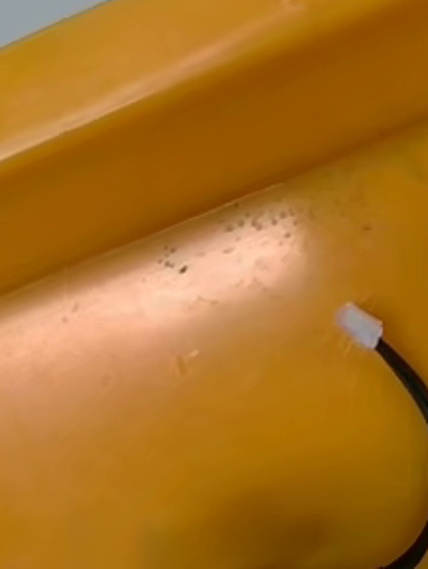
Prompt: Can you tell how far point 308,337 is from the camera?
Response: Around 6.2 inches.

Prompt: distance camera point 198,270
Response: Around 6.3 inches.

Prompt: Point 125,512 — depth?
Response: Around 6.5 inches.

Prompt: Is point 52,71 less than 2 inches away from where the picture was taken?
Response: No.

